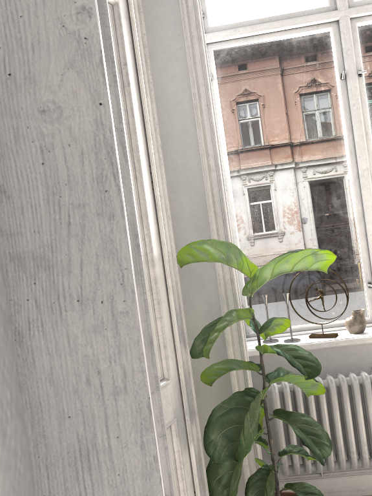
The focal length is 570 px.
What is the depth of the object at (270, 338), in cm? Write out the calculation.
Endpoints: (262, 295), (273, 342)
True size ~ 29.8 cm
Size in pixels = sqrt((273 - 262)**2 + (342 - 295)**2) = 48 px
Distance = focal length * true size / size in pixels = 570 * 29.8 / 48 = 353.9 cm
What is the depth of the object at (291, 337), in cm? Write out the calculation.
Endpoints: (289, 292), (290, 343)
True size ~ 30.3 cm
Size in pixels = sqrt((290 - 289)**2 + (343 - 292)**2) = 51 px
Distance = focal length * true size / size in pixels = 570 * 30.3 / 51 = 338.6 cm
